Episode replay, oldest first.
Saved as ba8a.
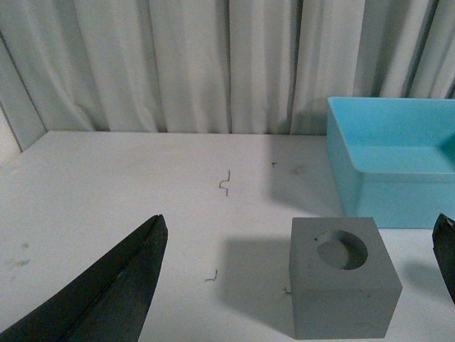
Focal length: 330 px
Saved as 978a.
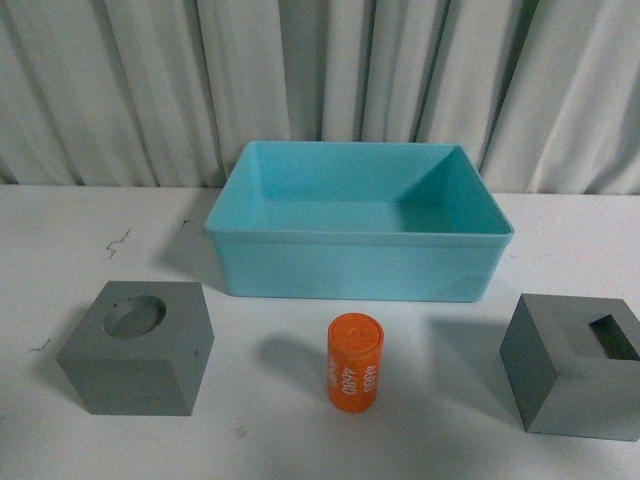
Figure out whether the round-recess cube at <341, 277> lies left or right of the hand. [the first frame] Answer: right
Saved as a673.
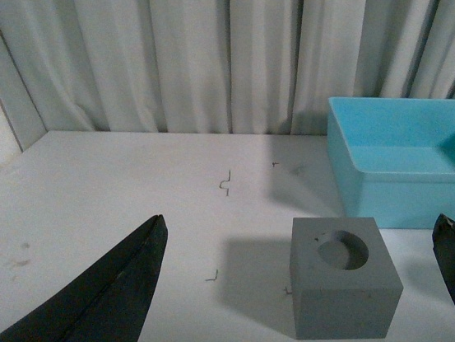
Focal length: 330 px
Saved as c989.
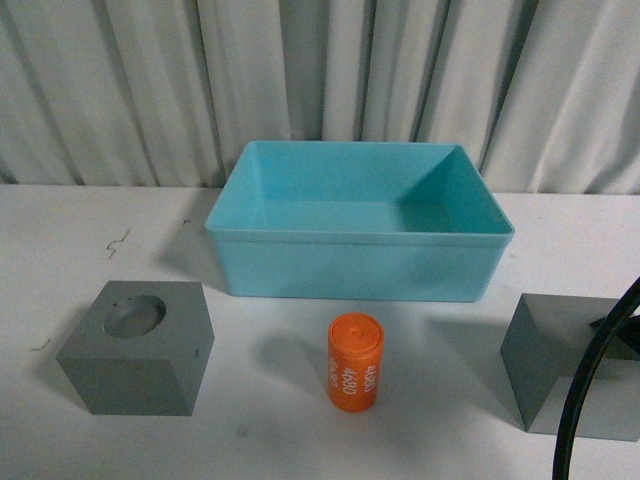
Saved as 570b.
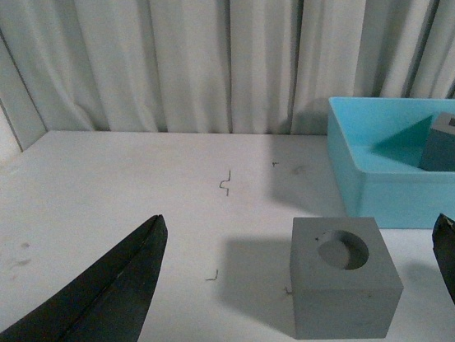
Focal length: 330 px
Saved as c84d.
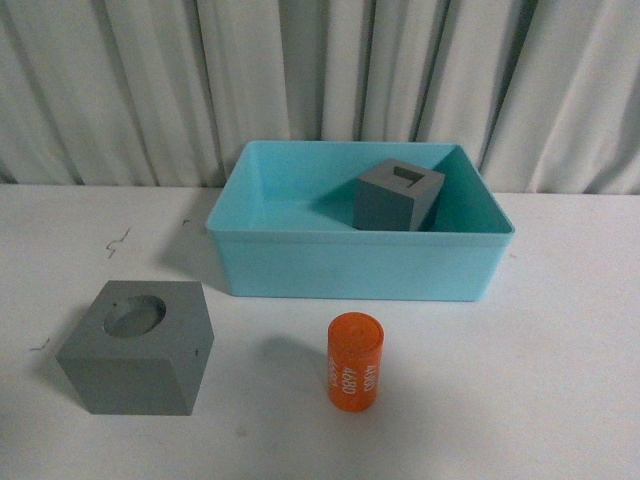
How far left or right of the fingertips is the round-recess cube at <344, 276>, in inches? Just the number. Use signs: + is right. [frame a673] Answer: 2.5
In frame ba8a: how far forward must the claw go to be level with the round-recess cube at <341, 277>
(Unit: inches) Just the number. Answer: 4.6
